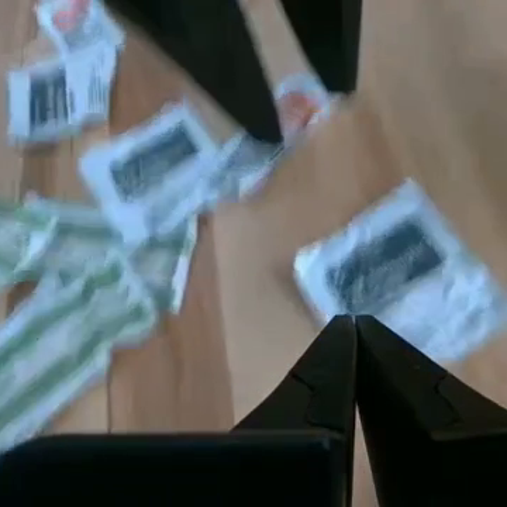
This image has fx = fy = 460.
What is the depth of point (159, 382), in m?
0.152
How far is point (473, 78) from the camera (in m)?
0.176
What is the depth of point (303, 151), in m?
0.178
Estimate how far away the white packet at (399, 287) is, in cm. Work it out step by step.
Real span ≈ 5.6 cm
Edges: (352, 221), (450, 359)
Span in pixels = √((450 - 352)² + (359 - 221)²) = 169 px
Distance = focal length × real span / span in pixels = 460 × 5.6 / 169 = 15.2 cm
